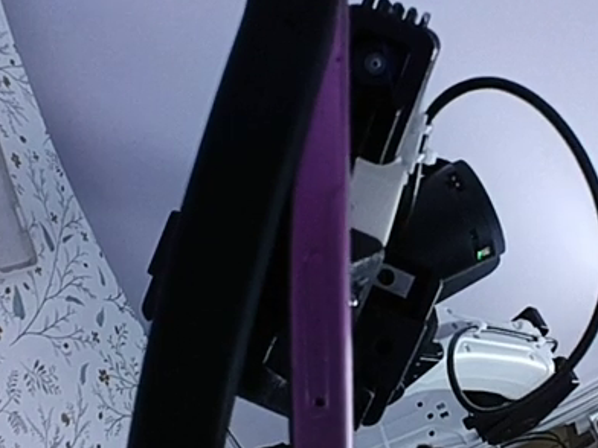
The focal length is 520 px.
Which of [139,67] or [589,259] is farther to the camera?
[589,259]

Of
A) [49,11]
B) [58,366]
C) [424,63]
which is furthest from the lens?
[49,11]

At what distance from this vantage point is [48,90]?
0.638m

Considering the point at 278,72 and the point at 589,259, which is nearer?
the point at 278,72

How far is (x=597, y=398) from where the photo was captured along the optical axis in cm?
74.6

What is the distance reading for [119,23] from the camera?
62.2 centimetres

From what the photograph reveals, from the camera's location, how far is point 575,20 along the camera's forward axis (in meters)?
0.620

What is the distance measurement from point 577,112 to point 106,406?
707 millimetres

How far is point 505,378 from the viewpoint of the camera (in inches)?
15.13

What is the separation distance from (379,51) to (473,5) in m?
0.551

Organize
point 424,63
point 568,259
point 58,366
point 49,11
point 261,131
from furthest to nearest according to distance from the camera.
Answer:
point 568,259 → point 49,11 → point 58,366 → point 424,63 → point 261,131

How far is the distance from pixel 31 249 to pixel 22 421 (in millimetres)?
177

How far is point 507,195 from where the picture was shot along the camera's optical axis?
683mm

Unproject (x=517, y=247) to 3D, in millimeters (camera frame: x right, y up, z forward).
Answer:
(313, -36, 701)

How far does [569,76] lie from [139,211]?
0.622 metres

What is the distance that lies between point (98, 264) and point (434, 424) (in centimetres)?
43.1

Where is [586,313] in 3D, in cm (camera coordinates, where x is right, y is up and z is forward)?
(45.3, -14.7, 73.1)

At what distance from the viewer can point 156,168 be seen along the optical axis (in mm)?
666

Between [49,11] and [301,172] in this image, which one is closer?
[301,172]

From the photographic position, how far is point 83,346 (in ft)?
1.664

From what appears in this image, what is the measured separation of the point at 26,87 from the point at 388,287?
0.575m

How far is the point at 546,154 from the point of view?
66.9 centimetres

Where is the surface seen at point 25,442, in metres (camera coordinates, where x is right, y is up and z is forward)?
(-0.223, -0.174, 0.356)
